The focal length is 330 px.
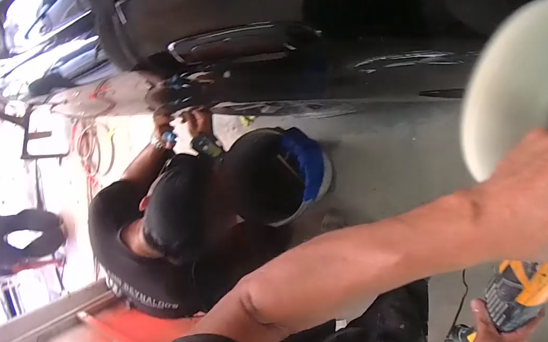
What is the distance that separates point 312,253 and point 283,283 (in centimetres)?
3.5

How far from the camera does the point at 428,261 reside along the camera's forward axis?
19.3cm

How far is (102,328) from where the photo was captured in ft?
4.576

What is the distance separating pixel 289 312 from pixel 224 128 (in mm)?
1239

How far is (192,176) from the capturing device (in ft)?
2.404

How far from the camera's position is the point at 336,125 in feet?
4.115

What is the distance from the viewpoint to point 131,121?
1.932 meters

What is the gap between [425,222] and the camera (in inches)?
8.11

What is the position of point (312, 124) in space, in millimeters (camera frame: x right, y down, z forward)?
(147, -184, 1271)

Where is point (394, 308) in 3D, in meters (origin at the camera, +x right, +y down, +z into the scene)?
(0.291, 0.343, 0.721)

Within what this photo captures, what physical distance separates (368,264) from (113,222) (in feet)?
2.362

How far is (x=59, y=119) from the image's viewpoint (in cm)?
227.7

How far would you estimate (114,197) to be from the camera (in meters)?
0.781

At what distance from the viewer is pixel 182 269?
73.1cm

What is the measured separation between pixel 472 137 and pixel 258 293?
0.244m

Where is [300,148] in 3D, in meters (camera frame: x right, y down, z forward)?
(0.076, -0.066, 0.949)
